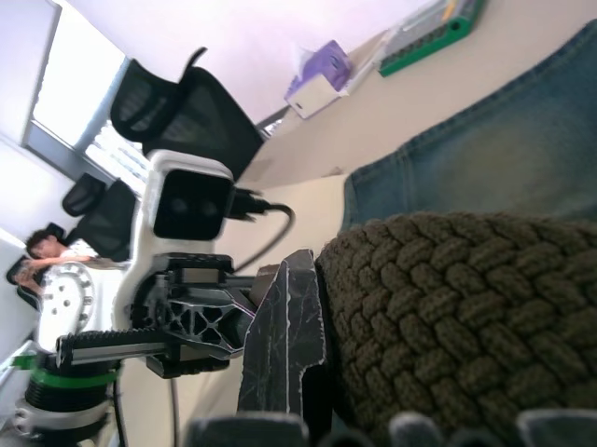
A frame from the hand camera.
Question: Tell me whether pixel 411,413 is closer to the camera than pixel 417,150.
Answer: yep

Question: What's the camera depth reading for pixel 449,302 (centimeters)? No need to be exact.
Answer: The camera is 7 cm from pixel 449,302.

Question: Which is nearer in depth, pixel 205,131 or pixel 528,337?
Answer: Pixel 528,337 is closer.

